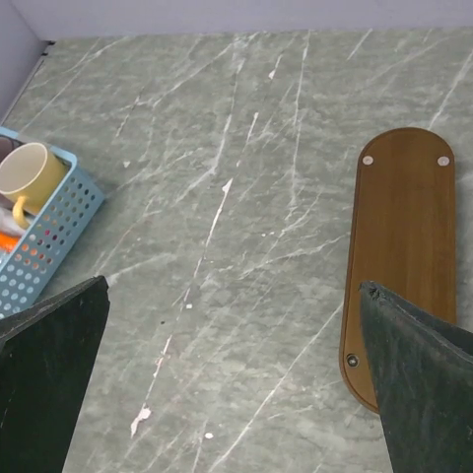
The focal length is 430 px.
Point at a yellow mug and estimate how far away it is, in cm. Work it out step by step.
Position in the image: (31, 171)
Opposite edges: (10, 200), (48, 149)
Size in pixels = sqrt((48 - 10)**2 + (200 - 149)**2) = 64 px
Real size ~ 8.0 cm
Distance = focal length * real size / size in pixels = 430 * 8.0 / 64 = 53.8 cm
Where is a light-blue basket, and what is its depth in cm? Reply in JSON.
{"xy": [13, 286], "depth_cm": 53.6}
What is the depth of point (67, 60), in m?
0.817
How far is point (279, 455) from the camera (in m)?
0.406
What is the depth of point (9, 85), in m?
0.861
